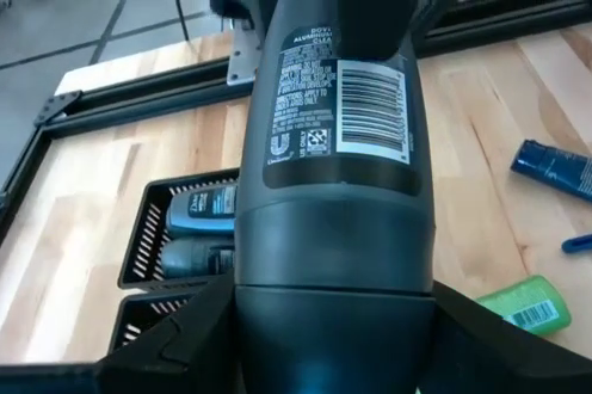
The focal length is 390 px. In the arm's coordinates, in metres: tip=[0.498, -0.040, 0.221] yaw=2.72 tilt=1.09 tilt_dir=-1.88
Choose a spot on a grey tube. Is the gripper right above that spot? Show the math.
Grey tube: at (334, 215)
Spot straight below the gripper: (323, 286)
Offset right in the image ≈ 0.008 m
Offset up in the image ≈ -0.012 m, after correcting for the viewing angle (in raw pixels, the point is above the landing spot)
Image right, in the arm's axes = (cos(yaw), sin(yaw)) = (cos(2.72), sin(2.72)) = (-0.912, 0.409)
Image up, in the arm's axes = (-sin(yaw), cos(yaw)) = (-0.409, -0.912)
Move = offset right × image right + offset up × image up = 0.008 × (-0.912, 0.409) + (-0.012) × (-0.409, -0.912) = (-0.002, 0.014) m
Goal = tip + move = (0.498, -0.040) + (-0.002, 0.014) = (0.496, -0.026) m
Distance to move = √((-0.002)² + 0.014²) = 0.014 m
Lined up (within 0.02 m)? 0.014 < 0.02, so yes
